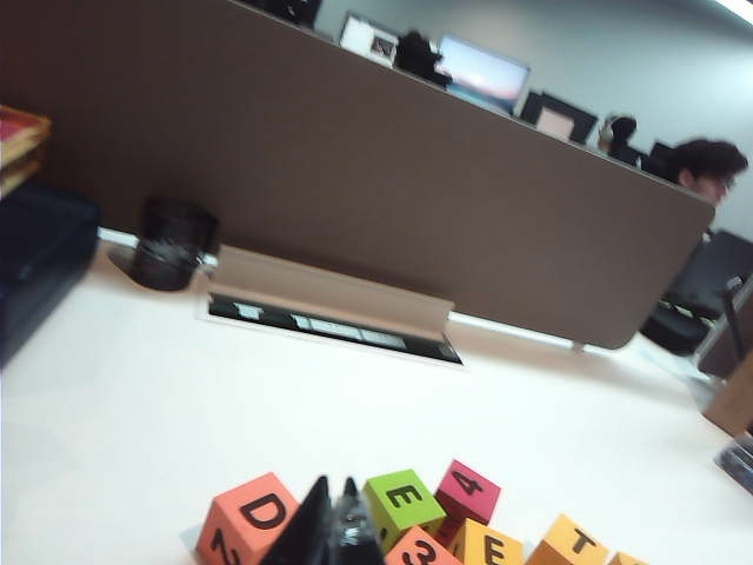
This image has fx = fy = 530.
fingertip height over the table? 0.280m
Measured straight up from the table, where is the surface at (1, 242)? 0.091m
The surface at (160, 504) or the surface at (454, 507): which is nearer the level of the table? the surface at (160, 504)
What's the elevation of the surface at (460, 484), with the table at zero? 0.050m
